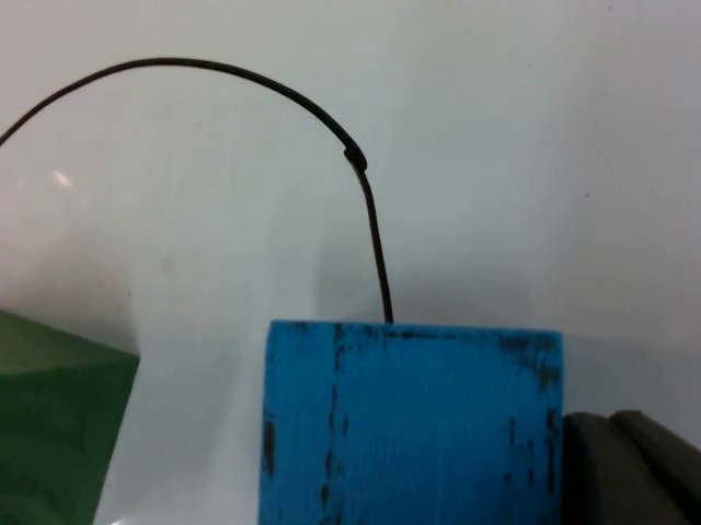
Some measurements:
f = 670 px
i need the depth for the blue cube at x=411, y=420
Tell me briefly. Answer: Roughly 3.8 in.
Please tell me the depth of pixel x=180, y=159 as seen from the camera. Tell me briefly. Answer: 7.1 in, roughly.
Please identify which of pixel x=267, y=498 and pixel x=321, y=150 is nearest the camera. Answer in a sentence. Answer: Pixel x=267, y=498 is in front.
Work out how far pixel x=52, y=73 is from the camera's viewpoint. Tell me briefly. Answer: 7.5 in.
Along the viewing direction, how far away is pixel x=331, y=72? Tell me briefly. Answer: Somewhere near 6.8 in.
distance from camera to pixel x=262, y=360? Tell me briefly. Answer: Around 6.7 in.
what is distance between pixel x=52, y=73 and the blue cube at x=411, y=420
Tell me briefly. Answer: Just about 6.1 in.
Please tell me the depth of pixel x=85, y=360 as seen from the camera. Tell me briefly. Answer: About 6.1 in from the camera.
